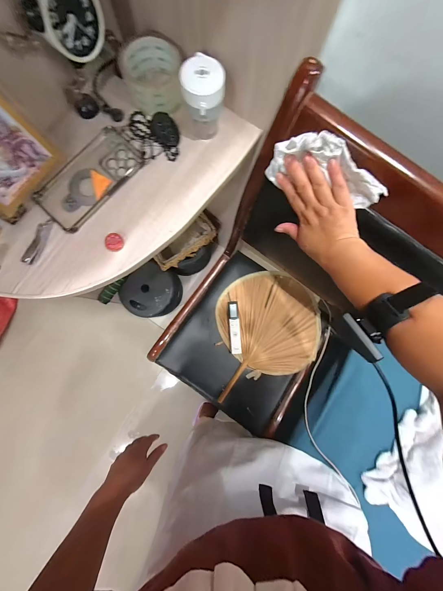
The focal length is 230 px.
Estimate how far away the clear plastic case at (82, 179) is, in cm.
36.0
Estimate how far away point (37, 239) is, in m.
0.336
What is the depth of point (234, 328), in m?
0.664
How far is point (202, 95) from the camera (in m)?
0.303
